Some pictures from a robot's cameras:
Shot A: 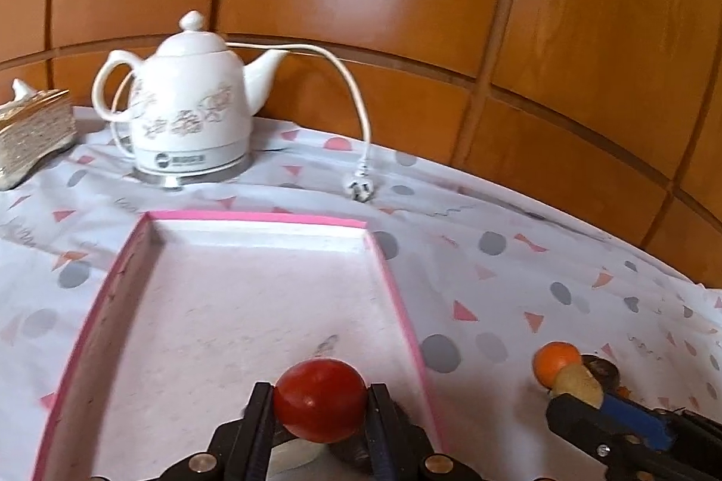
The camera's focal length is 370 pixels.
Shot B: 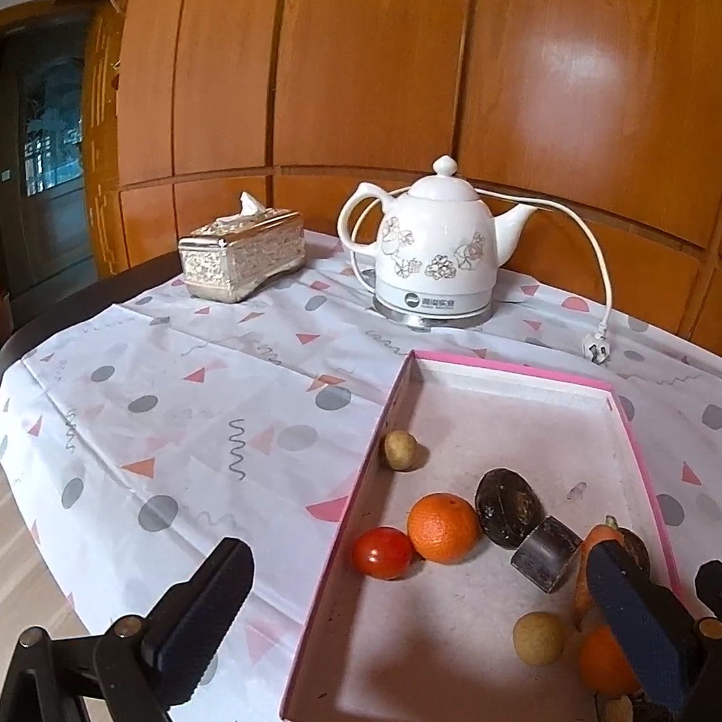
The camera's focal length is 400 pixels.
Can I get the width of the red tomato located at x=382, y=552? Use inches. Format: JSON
{"value_in": 1.2}

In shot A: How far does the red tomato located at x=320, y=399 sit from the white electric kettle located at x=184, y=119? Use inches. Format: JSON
{"value_in": 13.0}

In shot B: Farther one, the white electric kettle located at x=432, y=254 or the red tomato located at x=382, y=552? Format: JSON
{"value": "white electric kettle"}

